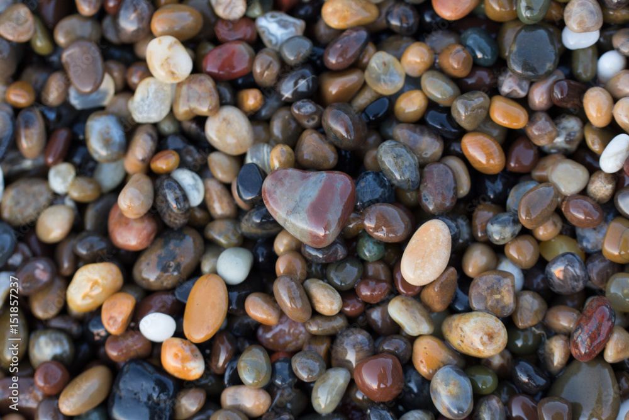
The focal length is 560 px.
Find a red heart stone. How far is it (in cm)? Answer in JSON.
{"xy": [310, 203], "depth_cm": 18.7}
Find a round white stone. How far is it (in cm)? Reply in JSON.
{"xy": [168, 60], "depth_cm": 21.1}
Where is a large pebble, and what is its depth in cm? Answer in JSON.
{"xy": [475, 334], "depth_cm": 18.5}
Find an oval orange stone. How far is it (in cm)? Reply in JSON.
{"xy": [205, 308], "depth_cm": 19.6}
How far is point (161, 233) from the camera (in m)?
0.216
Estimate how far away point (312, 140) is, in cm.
20.4
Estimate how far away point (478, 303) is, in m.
0.191
